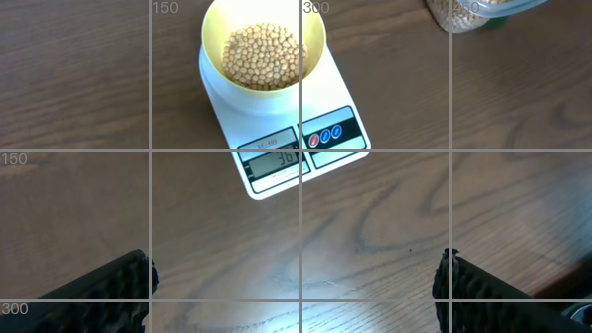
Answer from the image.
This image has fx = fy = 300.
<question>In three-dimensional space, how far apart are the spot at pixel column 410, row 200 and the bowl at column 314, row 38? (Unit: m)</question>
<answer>around 0.214 m</answer>
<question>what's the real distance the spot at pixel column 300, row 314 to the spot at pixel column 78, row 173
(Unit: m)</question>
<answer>around 0.283 m</answer>
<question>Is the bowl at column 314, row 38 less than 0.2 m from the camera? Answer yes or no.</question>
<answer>no</answer>
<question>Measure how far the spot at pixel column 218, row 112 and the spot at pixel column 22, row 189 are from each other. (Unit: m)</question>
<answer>around 0.221 m</answer>
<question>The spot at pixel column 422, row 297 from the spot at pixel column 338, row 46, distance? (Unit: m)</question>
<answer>around 0.320 m</answer>
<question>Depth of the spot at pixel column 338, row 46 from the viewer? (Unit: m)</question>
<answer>around 0.386 m</answer>
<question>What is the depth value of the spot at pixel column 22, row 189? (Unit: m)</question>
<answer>around 0.314 m</answer>
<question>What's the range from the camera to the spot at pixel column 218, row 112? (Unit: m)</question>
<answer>around 0.325 m</answer>
